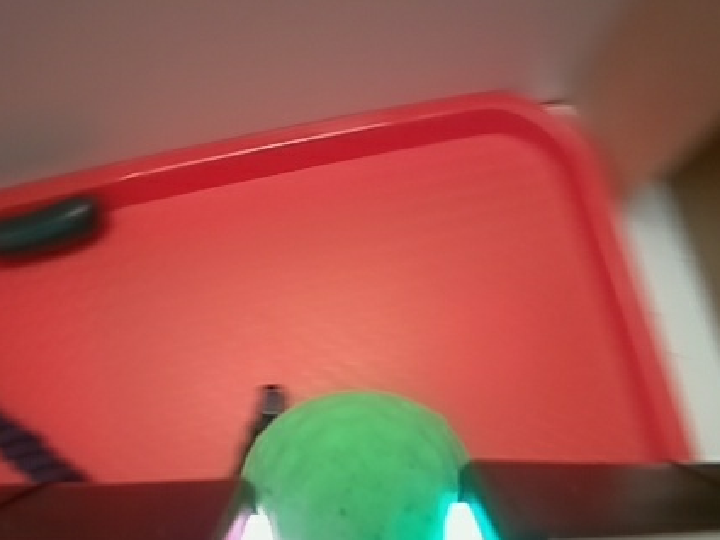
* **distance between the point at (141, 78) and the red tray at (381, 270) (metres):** 0.15
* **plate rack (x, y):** Plate rack not found
